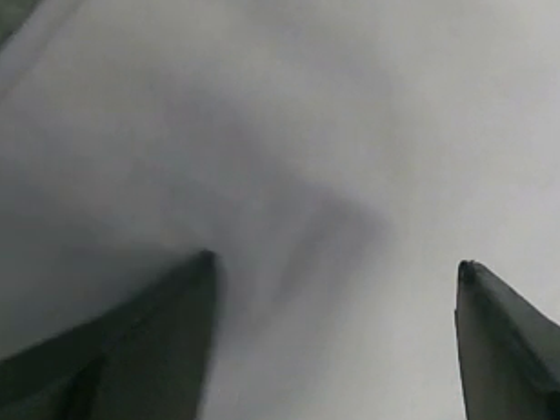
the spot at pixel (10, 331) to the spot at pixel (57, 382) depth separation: 0.05 m
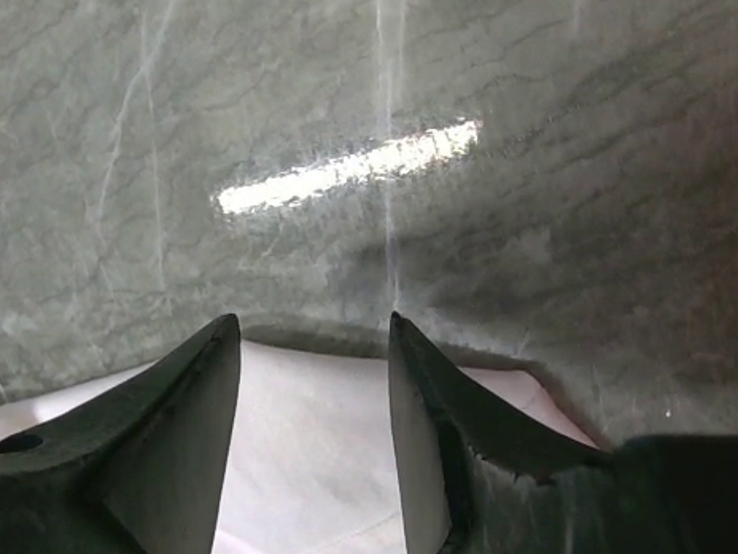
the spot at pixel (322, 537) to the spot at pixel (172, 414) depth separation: 0.09 m
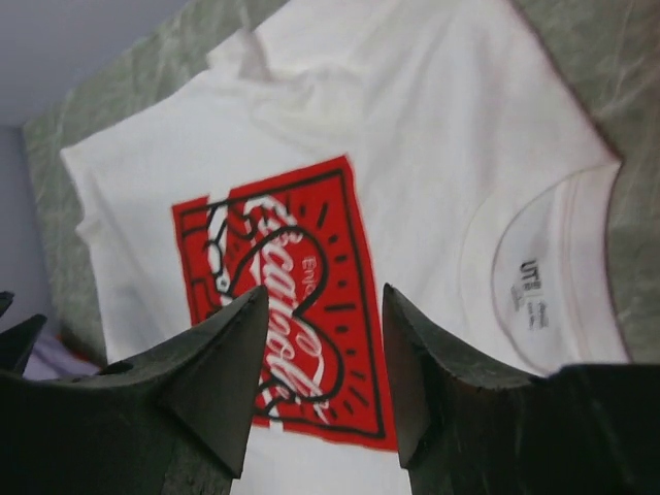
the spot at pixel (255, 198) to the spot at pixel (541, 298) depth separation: 0.13 m
